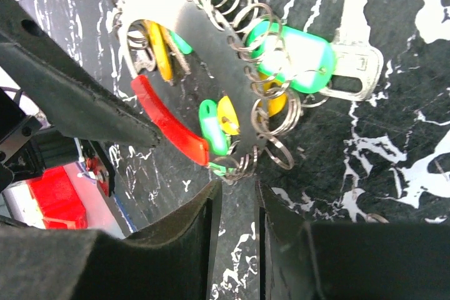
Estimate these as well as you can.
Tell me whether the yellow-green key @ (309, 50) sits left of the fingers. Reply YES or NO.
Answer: NO
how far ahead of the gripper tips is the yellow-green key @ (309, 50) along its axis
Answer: Around 1.6 centimeters to go.
